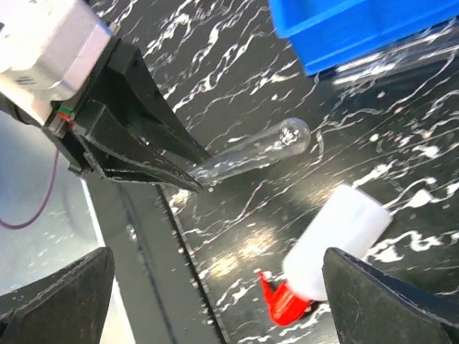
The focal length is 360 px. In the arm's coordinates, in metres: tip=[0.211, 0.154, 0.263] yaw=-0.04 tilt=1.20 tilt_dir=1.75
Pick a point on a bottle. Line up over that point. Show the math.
Bottle: at (351, 222)
Spot straight below the gripper: (348, 285)
Offset right in the picture: about 0.019 m
Offset up in the picture: about 0.052 m
Picture right, in the arm's axes = (cos(yaw), sin(yaw)) = (cos(-0.04), sin(-0.04)) = (0.999, -0.040)
Picture up, in the arm's axes = (-sin(yaw), cos(yaw)) = (0.040, 0.999)
Move = offset right * picture right + offset up * picture up = 0.019 * (0.999, -0.040) + 0.052 * (0.040, 0.999) = (0.021, 0.051) m
Target = tip + move = (0.211, 0.154) + (0.021, 0.051) = (0.232, 0.205) m
Length of the move = sqrt(0.021^2 + 0.051^2) = 0.055 m
Lined up to begin with (within 0.02 m)? 0.055 >= 0.02, so no
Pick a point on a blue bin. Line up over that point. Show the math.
Blue bin: at (334, 23)
Spot straight below the gripper: (348, 285)
Offset right in the picture: about 0.027 m (as if seen from straight overhead; perspective puts the point's pixel left of the landing spot)
Offset up in the picture: about 0.248 m
Picture right, in the arm's axes = (cos(yaw), sin(yaw)) = (cos(-0.04), sin(-0.04)) = (0.999, -0.040)
Picture up, in the arm's axes = (-sin(yaw), cos(yaw)) = (0.040, 0.999)
Move = offset right * picture right + offset up * picture up = 0.027 * (0.999, -0.040) + 0.248 * (0.040, 0.999) = (0.037, 0.247) m
Target = tip + move = (0.211, 0.154) + (0.037, 0.247) = (0.248, 0.401) m
Length of the move = sqrt(0.037^2 + 0.247^2) = 0.250 m
Lined up to begin with (within 0.02 m)? 0.250 >= 0.02, so no
